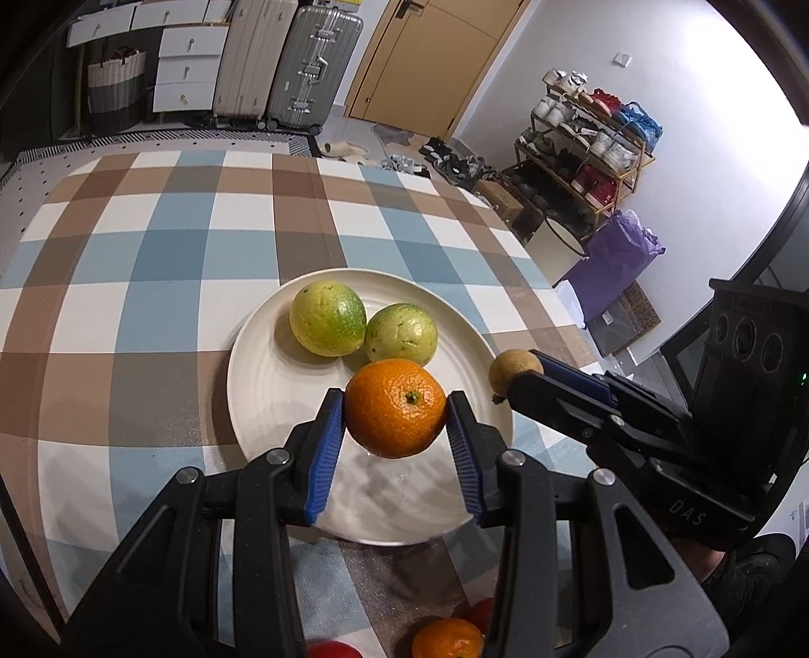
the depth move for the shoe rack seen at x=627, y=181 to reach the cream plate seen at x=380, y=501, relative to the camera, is closer
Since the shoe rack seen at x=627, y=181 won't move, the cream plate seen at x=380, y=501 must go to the right in the image to meet it.
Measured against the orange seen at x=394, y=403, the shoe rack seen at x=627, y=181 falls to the right in the image.
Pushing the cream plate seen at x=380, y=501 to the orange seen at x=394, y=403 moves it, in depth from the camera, closer
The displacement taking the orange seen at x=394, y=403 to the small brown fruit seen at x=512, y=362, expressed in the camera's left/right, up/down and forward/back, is 53 millimetres right, 11 millimetres up and 22 millimetres forward.
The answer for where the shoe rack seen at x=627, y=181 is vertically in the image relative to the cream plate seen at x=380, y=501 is up.
